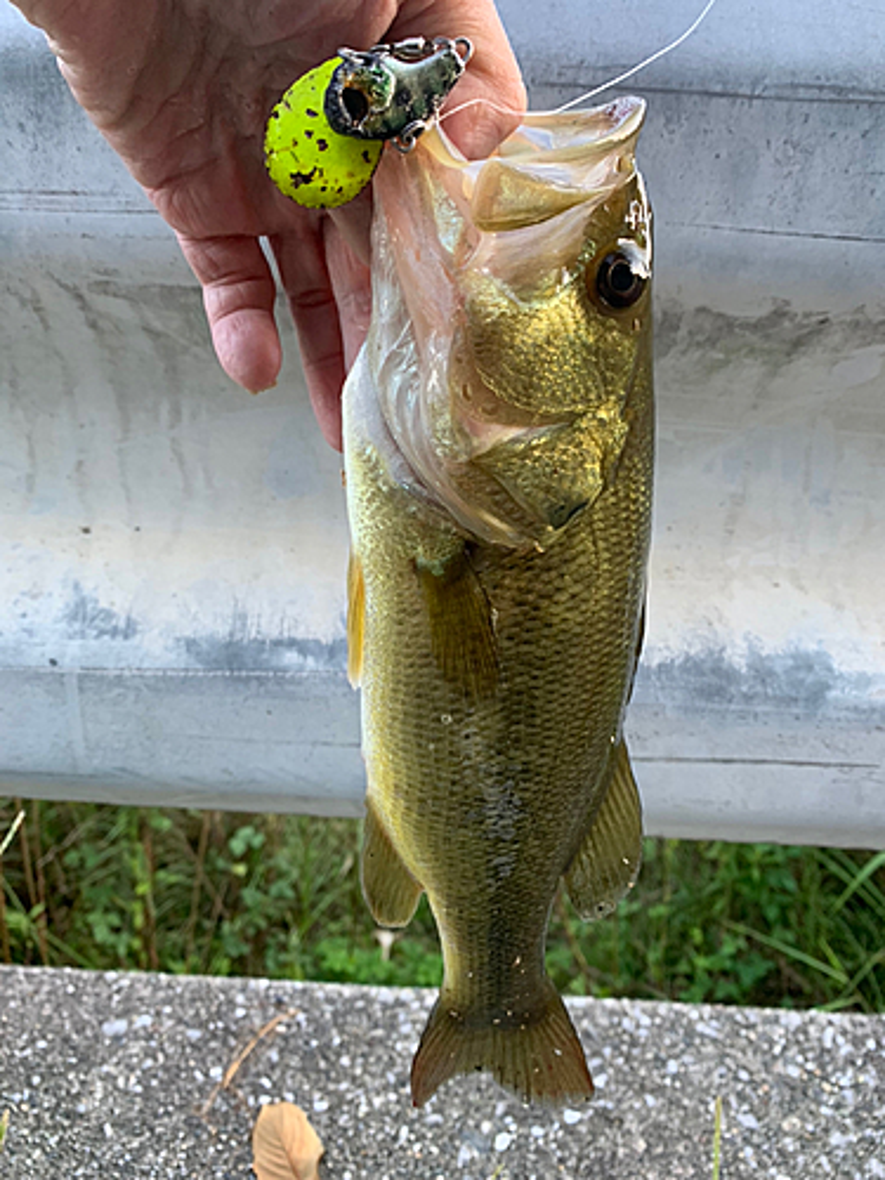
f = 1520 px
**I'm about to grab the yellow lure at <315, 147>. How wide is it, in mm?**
32 millimeters

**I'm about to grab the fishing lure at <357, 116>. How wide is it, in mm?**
29 millimeters

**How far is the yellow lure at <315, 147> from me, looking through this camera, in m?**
0.42 meters

